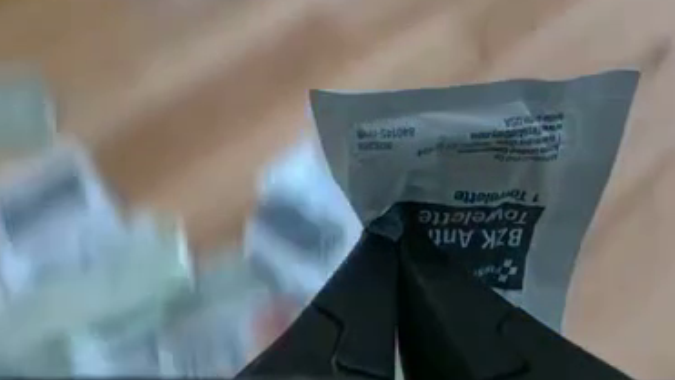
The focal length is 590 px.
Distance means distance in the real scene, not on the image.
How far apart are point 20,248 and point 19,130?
0.058 metres

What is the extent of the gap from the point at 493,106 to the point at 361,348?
0.047m

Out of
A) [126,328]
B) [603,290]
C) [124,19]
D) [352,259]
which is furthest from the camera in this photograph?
[124,19]

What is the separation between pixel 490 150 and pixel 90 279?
186 mm

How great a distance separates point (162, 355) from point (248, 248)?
5.2cm

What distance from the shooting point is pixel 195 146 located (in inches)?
10.52

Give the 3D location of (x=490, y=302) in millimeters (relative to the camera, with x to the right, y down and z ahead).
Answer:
(19, 14, 75)

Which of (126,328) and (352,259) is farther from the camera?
(126,328)

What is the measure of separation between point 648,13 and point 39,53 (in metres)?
0.325

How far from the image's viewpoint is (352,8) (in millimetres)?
310

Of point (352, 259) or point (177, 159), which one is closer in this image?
point (352, 259)

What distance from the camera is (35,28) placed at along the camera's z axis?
0.288m

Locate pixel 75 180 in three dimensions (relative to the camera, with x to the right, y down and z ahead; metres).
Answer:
(-0.113, -0.004, 0.252)

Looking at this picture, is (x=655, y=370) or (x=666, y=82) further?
(x=666, y=82)

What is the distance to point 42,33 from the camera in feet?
0.941

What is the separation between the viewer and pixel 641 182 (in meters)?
0.277

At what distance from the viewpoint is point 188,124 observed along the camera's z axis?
27.2cm

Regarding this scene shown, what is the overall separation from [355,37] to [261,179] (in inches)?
3.72

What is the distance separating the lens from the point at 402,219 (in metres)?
0.104

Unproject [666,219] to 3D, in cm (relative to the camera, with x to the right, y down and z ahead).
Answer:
(15.1, 1.3, 27.0)

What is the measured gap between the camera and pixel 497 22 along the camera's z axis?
313 millimetres

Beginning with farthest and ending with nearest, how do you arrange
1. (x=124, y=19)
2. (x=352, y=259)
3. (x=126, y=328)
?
(x=124, y=19) → (x=126, y=328) → (x=352, y=259)

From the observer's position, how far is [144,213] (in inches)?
9.88
